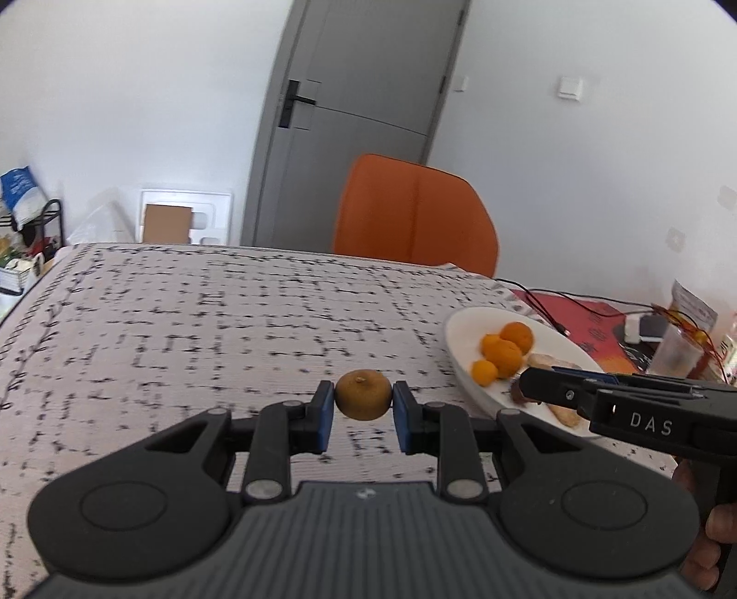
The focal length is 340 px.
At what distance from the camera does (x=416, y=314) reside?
403mm

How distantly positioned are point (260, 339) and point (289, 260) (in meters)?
0.20

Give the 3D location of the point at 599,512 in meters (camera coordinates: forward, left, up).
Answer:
(0.044, -0.044, -0.038)

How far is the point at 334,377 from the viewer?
0.27 metres

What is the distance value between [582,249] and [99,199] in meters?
2.02

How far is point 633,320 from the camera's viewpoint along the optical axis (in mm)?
542

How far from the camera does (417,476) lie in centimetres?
20.5

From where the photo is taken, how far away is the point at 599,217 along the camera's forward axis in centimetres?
83.2

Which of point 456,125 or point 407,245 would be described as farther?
point 456,125

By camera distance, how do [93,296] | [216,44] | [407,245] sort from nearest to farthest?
[93,296]
[407,245]
[216,44]

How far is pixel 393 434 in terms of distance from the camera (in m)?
0.23

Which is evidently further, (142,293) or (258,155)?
(258,155)

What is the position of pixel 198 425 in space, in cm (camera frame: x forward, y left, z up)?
(8.5, 4.7, -3.3)

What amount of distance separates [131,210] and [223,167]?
50.9cm

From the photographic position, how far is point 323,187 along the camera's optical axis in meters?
1.62

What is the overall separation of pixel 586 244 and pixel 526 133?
0.51 m

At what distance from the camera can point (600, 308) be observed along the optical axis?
27.83 inches

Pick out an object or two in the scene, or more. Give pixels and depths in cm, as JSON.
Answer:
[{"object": "small round brown fruit", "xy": [363, 395], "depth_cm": 13.8}, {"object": "table", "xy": [184, 322], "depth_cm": 27.8}]
